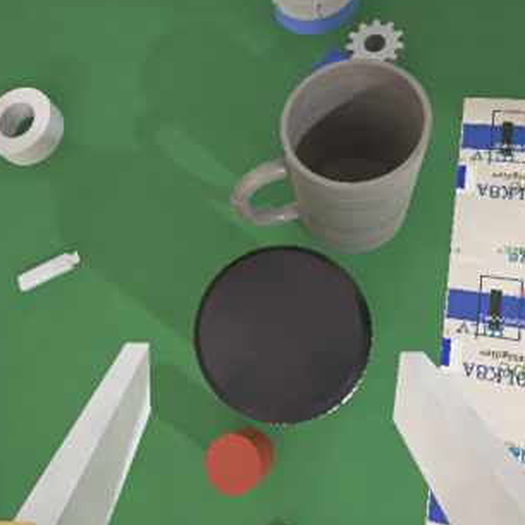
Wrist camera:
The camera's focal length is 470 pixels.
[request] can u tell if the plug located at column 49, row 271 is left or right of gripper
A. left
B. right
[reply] A. left
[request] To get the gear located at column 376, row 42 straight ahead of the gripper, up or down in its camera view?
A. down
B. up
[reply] B. up
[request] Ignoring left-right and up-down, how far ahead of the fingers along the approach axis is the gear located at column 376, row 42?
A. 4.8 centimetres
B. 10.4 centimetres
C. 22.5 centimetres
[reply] C. 22.5 centimetres
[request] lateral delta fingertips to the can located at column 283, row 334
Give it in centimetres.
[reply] Right by 0.6 centimetres
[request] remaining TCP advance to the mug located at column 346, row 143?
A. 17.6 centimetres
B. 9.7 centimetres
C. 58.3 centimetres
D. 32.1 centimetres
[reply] A. 17.6 centimetres
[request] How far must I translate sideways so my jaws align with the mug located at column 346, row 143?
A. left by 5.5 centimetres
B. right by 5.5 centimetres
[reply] B. right by 5.5 centimetres
